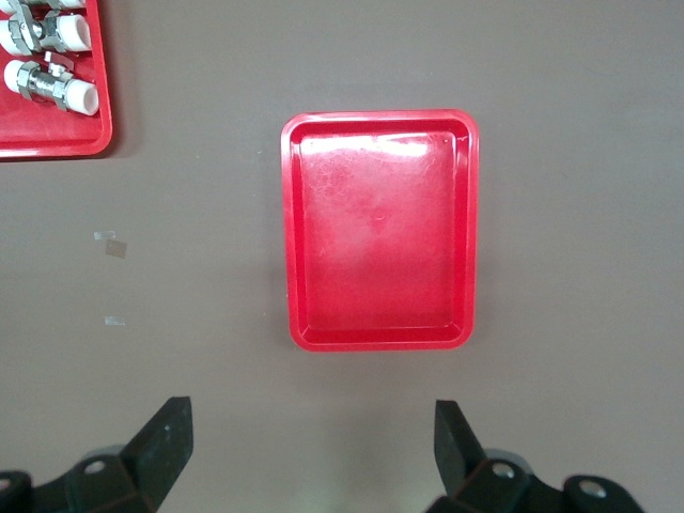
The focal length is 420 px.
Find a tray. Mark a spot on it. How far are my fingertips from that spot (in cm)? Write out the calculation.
Where the fingertips would meet: pixel (317, 408), depth ≈ 16.4 cm
Tray: pixel (381, 184), depth ≈ 58.3 cm
Forward = object depth - fingertip depth = 58.3 - 16.4 = 41.9 cm
Right of the fingertips ≈ 6.2 cm
Down from the fingertips ≈ -16.4 cm
Total distance = √(forward² + right² + down²) = √(41.9² + 6.2² + (-16.4)²) = 45.4 cm
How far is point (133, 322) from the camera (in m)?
0.626
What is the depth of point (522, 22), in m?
0.544
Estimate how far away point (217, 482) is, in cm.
67.2
